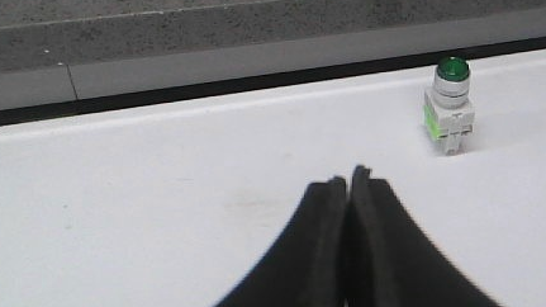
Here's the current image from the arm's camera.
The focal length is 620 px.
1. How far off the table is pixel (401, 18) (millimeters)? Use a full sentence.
Relative to the table, the height of pixel (401, 18) is 65mm.
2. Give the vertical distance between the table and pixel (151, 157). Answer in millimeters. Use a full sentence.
Relative to the table, the height of pixel (151, 157) is 0mm.
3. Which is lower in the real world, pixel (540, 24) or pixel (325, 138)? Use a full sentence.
Of pixel (540, 24) and pixel (325, 138), pixel (325, 138) is lower.
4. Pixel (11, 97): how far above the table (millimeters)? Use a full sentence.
Pixel (11, 97) is 27mm above the table.
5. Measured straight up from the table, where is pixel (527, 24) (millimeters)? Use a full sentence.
Pixel (527, 24) is 37mm above the table.
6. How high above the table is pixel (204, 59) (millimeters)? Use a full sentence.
Measured up from the table, pixel (204, 59) is at 39mm.
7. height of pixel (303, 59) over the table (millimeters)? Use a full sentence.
Measured up from the table, pixel (303, 59) is at 27mm.
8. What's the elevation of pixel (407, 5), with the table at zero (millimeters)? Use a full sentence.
Pixel (407, 5) is 77mm above the table.
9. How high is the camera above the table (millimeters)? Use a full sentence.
The camera is 367mm above the table.
